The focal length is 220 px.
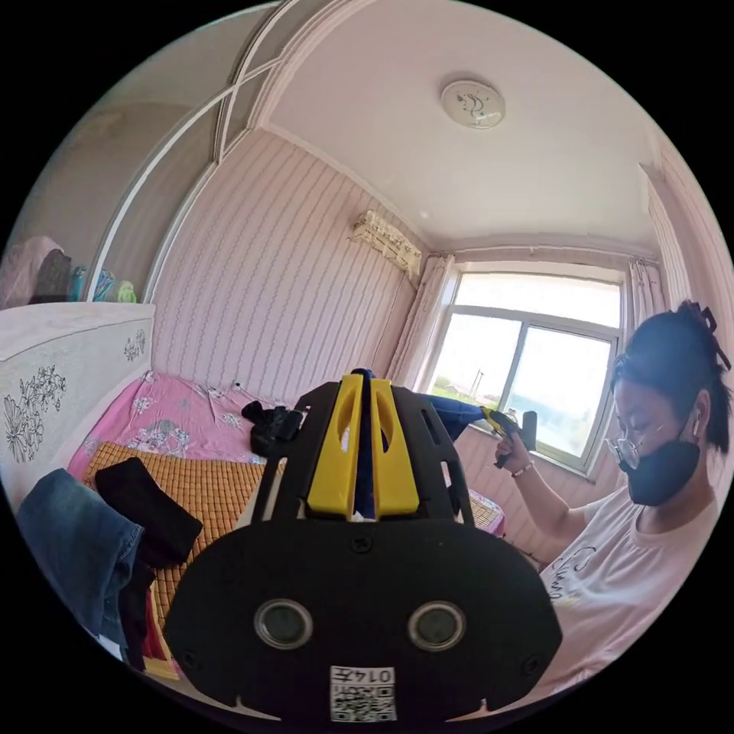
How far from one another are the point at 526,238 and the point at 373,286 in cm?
176.2

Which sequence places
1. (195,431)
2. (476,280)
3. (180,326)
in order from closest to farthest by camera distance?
(195,431) < (180,326) < (476,280)

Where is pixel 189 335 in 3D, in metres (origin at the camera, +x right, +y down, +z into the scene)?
(-1.458, -0.320, 1.384)

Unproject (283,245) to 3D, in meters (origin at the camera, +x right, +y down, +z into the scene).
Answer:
(-0.743, -1.124, 1.594)

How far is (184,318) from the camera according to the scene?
4.303 ft

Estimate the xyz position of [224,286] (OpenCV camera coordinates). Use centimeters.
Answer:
(-117.4, -71.6, 143.8)

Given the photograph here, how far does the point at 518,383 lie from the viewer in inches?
75.90

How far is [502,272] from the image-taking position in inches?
83.09

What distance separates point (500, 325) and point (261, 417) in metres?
2.511

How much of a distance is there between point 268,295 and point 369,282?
3.558 ft

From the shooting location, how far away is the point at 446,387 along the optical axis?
2518 mm

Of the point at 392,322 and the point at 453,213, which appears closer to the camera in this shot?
the point at 453,213

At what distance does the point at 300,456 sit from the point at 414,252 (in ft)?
8.632

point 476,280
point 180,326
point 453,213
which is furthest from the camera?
point 476,280

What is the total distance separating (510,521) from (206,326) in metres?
3.154

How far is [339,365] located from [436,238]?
1.986 meters

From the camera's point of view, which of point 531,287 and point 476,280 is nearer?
point 531,287

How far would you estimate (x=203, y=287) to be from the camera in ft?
4.367

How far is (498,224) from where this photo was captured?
162.7cm

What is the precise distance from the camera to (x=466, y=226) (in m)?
1.895

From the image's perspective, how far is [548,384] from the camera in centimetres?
168.6

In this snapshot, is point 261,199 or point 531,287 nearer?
point 261,199

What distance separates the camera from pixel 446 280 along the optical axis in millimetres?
2384
